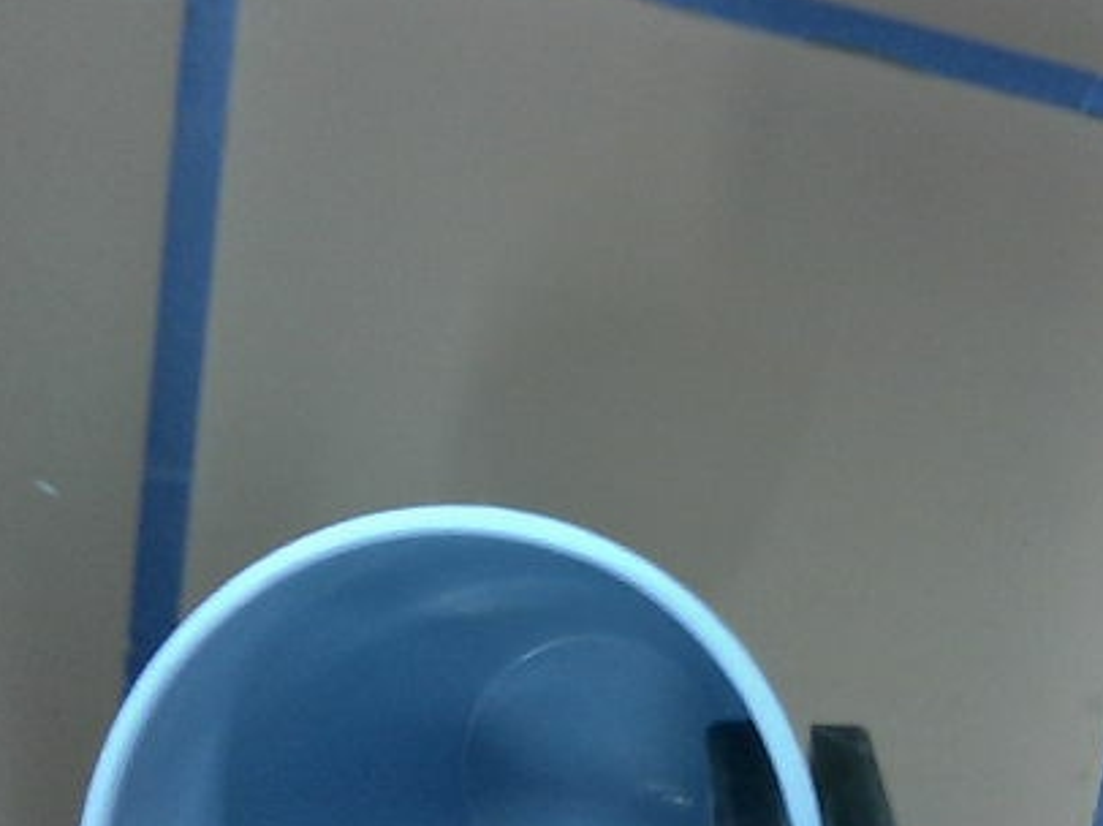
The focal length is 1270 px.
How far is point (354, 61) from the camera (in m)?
0.257
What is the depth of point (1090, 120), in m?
0.302
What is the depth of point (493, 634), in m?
0.218
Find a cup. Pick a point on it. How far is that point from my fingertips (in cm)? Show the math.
Where the fingertips would meet: at (792, 807), depth ≈ 15.9 cm
Cup: at (436, 707), depth ≈ 21.7 cm
Ahead = object depth − fingertip depth = 21.7 − 15.9 = 5.8 cm
Right of the fingertips ≈ -5.7 cm
Down from the fingertips ≈ -0.3 cm
Distance = √(ahead² + right² + down²) = √(5.8² + (-5.7)² + (-0.3)²) = 8.1 cm
